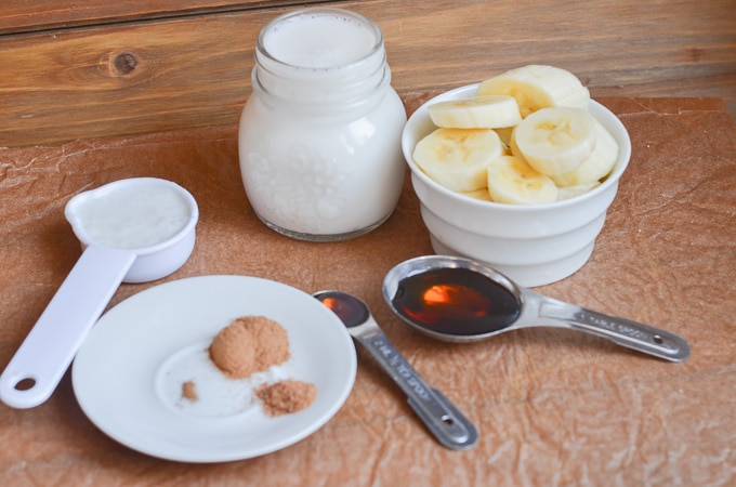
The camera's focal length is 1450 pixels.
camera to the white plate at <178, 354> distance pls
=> 52.7 centimetres.
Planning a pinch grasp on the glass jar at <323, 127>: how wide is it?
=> 6.4 centimetres.
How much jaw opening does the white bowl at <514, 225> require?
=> 7.3 centimetres.
